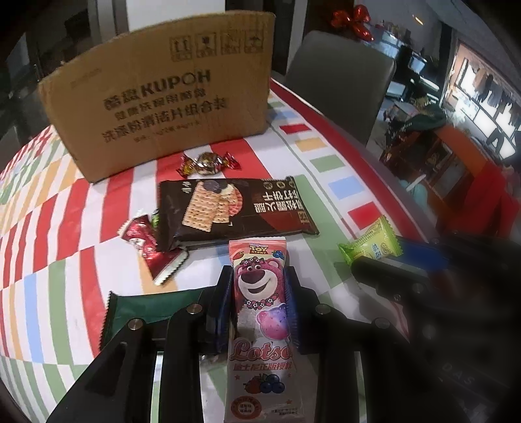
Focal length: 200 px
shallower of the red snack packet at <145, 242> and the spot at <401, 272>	the spot at <401, 272>
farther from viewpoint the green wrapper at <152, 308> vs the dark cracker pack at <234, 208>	the dark cracker pack
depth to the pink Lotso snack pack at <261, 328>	9 centimeters
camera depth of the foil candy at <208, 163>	18 centimeters
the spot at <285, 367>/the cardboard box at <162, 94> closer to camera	the spot at <285, 367>
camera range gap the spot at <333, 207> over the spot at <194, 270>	4 centimeters
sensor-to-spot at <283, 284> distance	11 centimeters
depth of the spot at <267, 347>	9 centimeters
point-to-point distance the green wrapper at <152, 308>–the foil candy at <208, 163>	14 centimeters
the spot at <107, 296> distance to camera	12 centimeters
